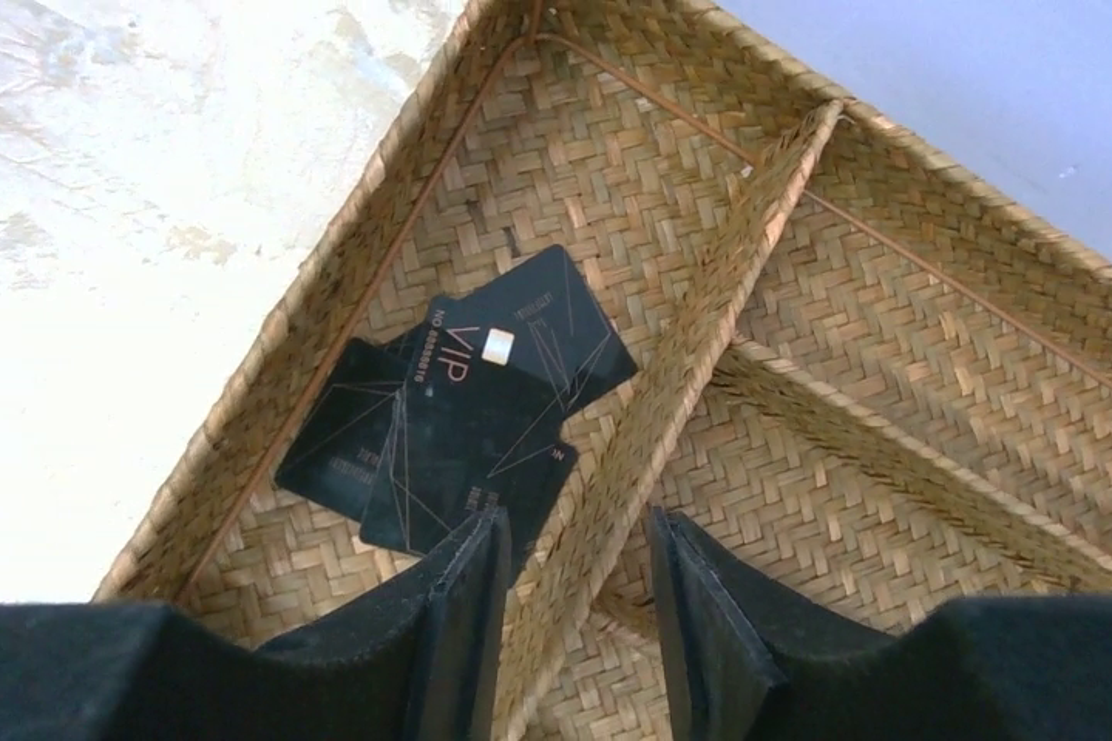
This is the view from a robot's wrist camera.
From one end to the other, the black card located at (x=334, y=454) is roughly five centimetres.
